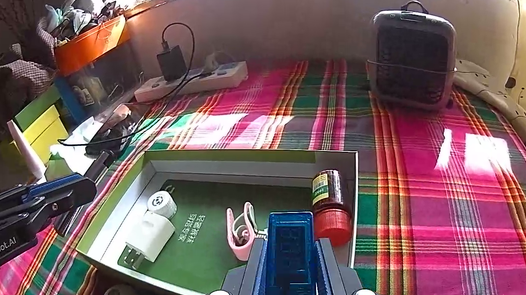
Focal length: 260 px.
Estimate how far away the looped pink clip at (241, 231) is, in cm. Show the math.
Physical span ≈ 2.4 cm
Opposite edges: (226, 231), (256, 231)
Apparent span = 256 - 226 = 30 px
Distance from the camera = focal length · physical span / apparent span = 260 · 2.4 / 30 = 20.8 cm
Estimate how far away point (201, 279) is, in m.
0.195
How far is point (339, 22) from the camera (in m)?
0.443
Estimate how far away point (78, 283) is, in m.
0.198
